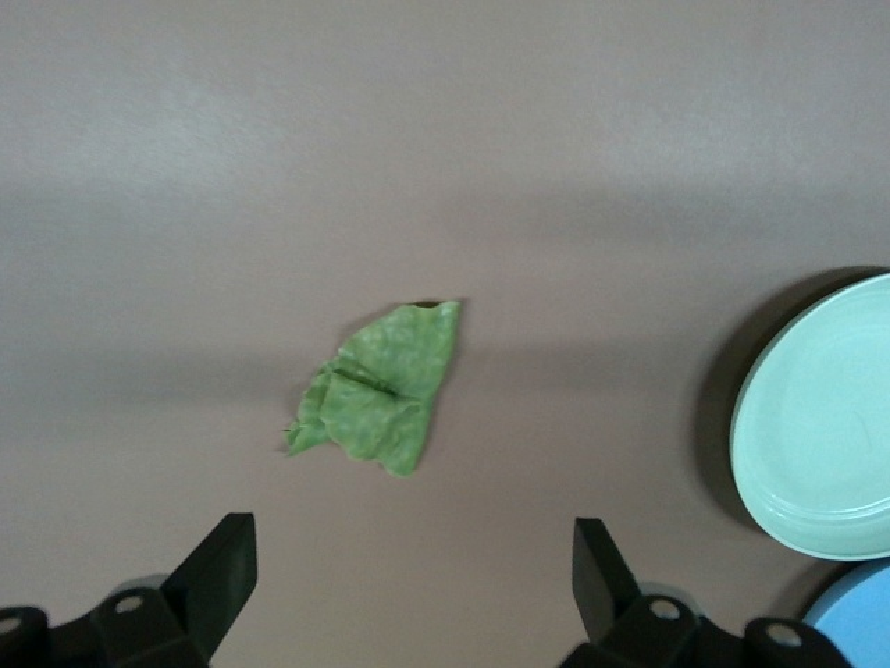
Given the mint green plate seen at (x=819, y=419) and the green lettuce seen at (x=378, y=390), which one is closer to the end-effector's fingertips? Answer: the green lettuce
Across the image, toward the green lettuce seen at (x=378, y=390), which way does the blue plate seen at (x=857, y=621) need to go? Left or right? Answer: left
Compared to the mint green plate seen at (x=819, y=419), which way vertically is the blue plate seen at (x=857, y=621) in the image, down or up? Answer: down
